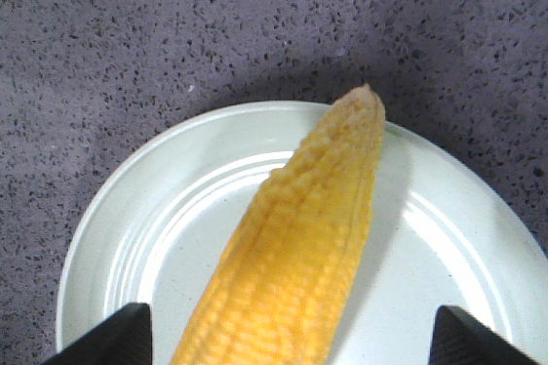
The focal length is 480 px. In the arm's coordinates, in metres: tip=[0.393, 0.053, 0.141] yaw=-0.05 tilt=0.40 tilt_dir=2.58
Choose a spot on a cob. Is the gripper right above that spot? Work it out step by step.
Cob: at (251, 353)
Going straight down, the gripper lands at: (306, 327)
Gap right in the picture: about -0.014 m
Gap up in the picture: about -0.008 m
Picture right, in the arm's axes = (cos(yaw), sin(yaw)) = (cos(-0.05), sin(-0.05)) = (0.999, -0.050)
Picture up, in the arm's axes = (-sin(yaw), cos(yaw)) = (0.050, 0.999)
Move = gap right * picture right + gap up * picture up = -0.014 * (0.999, -0.050) + (-0.008) * (0.050, 0.999) = (-0.014, -0.007) m
Target = tip + move = (0.393, 0.053) + (-0.014, -0.007) = (0.379, 0.046) m
Distance to move = sqrt((-0.014)^2 + (-0.007)^2) = 0.016 m
Lined up (within 0.02 m)? 0.016 < 0.02, so yes
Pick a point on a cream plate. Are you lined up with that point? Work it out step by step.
Cream plate: at (448, 244)
Going straight down, the gripper lands at: (306, 327)
Gap right in the picture: about 0.033 m
Gap up in the picture: about 0.015 m
Picture right, in the arm's axes = (cos(yaw), sin(yaw)) = (cos(-0.05), sin(-0.05)) = (0.999, -0.050)
Picture up, in the arm's axes = (-sin(yaw), cos(yaw)) = (0.050, 0.999)
Move = gap right * picture right + gap up * picture up = 0.033 * (0.999, -0.050) + 0.015 * (0.050, 0.999) = (0.034, 0.013) m
Target = tip + move = (0.393, 0.053) + (0.034, 0.013) = (0.427, 0.066) m
Distance to move = sqrt(0.034^2 + 0.013^2) = 0.036 m
Lined up (within 0.02 m)? 0.036 >= 0.02, so no
